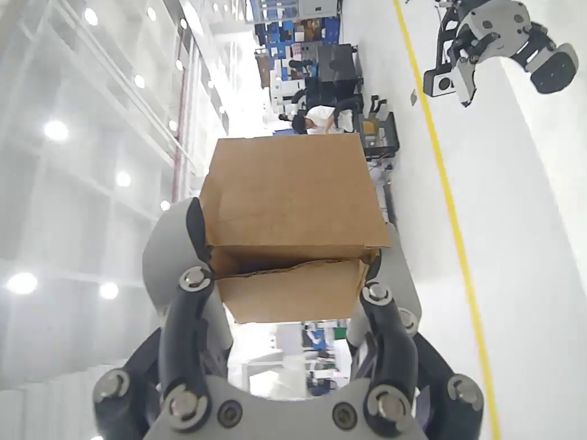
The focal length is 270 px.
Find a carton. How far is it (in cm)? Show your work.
Pixel: (288, 197)
Edge pixels: (205, 233), (385, 222)
Apparent span = √((385 - 205)² + (233 - 222)²) = 180 px
Actual span ≈ 7.3 cm
Distance from the camera = focal length × actual span / apparent span = 270 × 7.3 / 180 = 10.9 cm
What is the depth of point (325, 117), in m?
3.36
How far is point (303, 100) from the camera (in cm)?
439.9
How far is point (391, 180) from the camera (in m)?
3.38
